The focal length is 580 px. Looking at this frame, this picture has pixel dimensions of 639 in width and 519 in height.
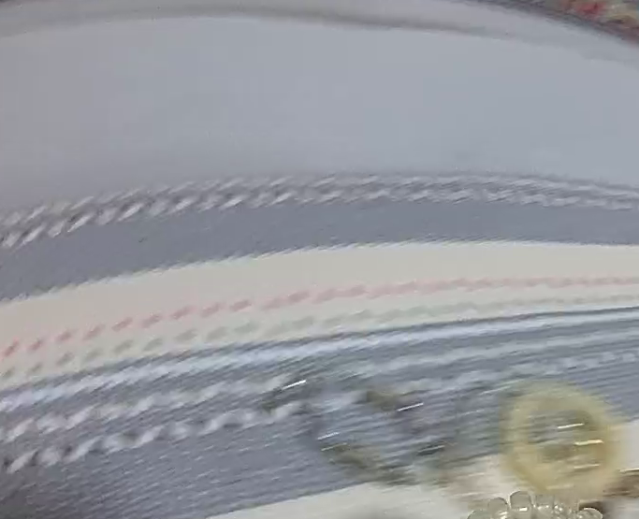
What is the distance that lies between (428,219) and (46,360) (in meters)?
0.20

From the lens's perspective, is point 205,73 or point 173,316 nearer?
point 173,316

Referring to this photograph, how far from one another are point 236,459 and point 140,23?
207mm

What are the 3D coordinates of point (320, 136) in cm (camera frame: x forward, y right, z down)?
(32.1, -0.2, -6.9)

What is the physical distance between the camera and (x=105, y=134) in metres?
0.29

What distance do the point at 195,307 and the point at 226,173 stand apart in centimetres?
9.9

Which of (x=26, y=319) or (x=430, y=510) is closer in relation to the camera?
(x=430, y=510)

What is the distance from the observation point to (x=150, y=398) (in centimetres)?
20.8

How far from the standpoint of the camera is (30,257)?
0.846ft

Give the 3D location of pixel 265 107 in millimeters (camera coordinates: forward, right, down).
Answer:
(303, -31, -82)

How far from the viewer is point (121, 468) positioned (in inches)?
7.28

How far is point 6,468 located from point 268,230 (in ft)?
0.53

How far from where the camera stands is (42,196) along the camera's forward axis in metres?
0.29

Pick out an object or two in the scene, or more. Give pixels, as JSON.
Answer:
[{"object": "cream bracelet", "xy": [563, 438]}, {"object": "silver chain", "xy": [363, 434]}]

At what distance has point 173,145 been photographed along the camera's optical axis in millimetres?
301

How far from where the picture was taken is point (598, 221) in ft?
1.13

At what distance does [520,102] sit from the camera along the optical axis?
0.34 metres

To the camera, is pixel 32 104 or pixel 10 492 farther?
pixel 32 104
